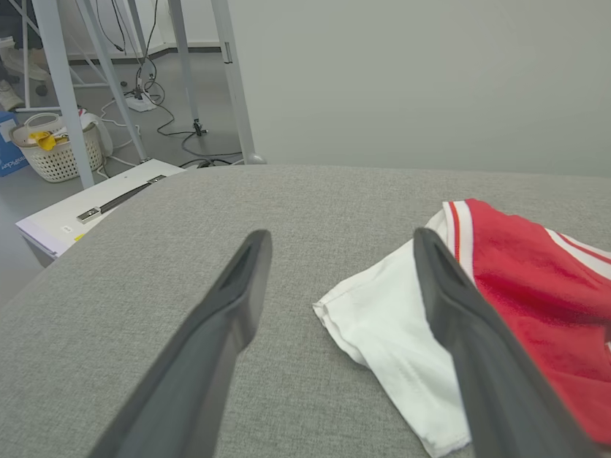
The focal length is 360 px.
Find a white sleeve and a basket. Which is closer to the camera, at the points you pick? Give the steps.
White sleeve: at (369, 310), depth ~ 20.8 cm
Basket: at (51, 163), depth ~ 101.1 cm
Depths: 20.8 < 101.1
Answer: white sleeve
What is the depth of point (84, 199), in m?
0.682
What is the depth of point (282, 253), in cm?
26.5
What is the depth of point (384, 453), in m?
0.156
